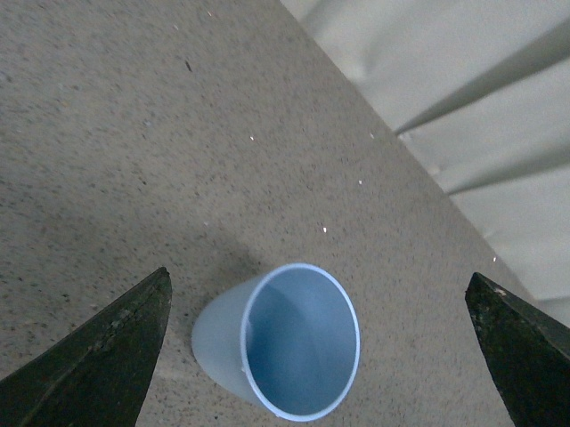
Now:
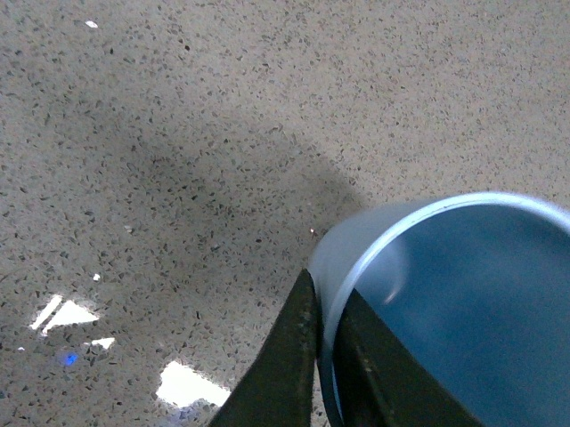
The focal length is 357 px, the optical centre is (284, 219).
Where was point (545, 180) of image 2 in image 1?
[393, 269]
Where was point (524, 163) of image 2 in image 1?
[377, 258]
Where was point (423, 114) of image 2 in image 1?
[305, 225]
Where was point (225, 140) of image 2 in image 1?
[167, 245]
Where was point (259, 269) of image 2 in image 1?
[186, 335]
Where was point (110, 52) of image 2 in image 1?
[92, 185]
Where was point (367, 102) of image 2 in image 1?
[266, 218]
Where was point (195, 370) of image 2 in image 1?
hidden
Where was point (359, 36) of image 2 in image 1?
[261, 174]
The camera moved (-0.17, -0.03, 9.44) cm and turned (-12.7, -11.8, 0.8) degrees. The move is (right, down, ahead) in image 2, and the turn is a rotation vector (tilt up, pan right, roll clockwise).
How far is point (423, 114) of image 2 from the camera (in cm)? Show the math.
Match in image 1: (305, 225)
Lens distortion: small
Without the rotation = (305, 225) rotated by (12.7, 11.8, -0.8) degrees = (382, 142)
Disparity in x = 382 − 423 = -41 px
Pixels from centre = 382 − 284 = 98 px
Depth = (focal length × move right − pixels from centre × move ahead) / disparity = (357 × (-0.17) − 98 × 9.44) / (-41) = (-60.69 − 925.12) / (-41) = -985.81 / (-41) = 24.0 cm
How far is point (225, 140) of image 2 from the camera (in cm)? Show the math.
Match in image 1: (167, 245)
Lens distortion: small
Without the rotation = (167, 245) rotated by (12.7, 11.8, -0.8) degrees = (244, 167)
Disparity in y = 167 − 140 = 27 px
Pixels from centre = 167 − 219 = -52 px
Depth = (focal length × move down − pixels from centre × move ahead) / disparity = (357 × (-0.03) − (-52) × 9.44) / 27 = (-10.71 − (-490.88)) / 27 = 480.17 / 27 = 17.8 cm
